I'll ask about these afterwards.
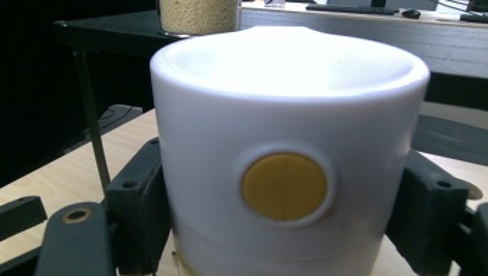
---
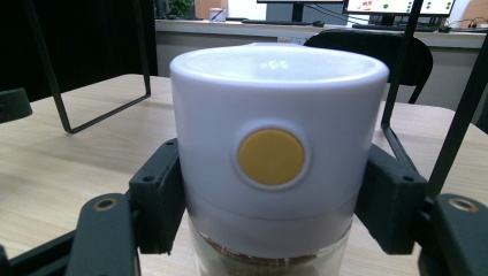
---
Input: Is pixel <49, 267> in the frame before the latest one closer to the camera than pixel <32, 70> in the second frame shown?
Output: yes
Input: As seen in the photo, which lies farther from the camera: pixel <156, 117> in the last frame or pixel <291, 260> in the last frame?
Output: pixel <156, 117> in the last frame
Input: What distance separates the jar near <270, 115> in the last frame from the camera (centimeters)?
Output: ~5.3 cm
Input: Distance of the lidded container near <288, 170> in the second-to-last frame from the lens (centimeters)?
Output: ~5.5 cm
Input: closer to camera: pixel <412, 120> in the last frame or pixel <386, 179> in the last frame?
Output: pixel <386, 179> in the last frame
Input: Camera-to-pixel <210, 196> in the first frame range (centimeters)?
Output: ~6.2 cm
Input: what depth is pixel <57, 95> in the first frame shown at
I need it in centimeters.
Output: ~130.6 cm
